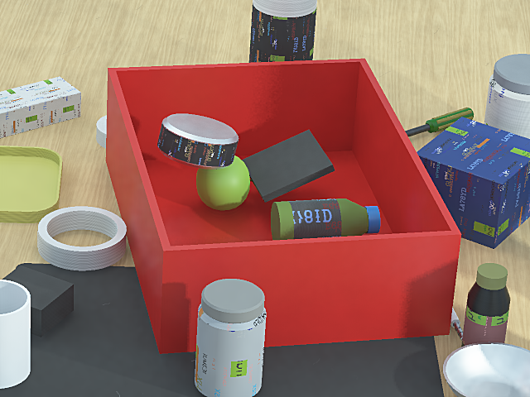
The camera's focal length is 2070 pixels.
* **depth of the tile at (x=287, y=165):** 2.29 m
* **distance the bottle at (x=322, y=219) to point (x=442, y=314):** 0.19 m
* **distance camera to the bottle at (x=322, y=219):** 2.22 m
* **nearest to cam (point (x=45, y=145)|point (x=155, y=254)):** point (x=155, y=254)
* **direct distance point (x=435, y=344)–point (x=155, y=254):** 0.30 m
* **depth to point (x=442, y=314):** 2.10 m
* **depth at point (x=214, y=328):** 1.94 m
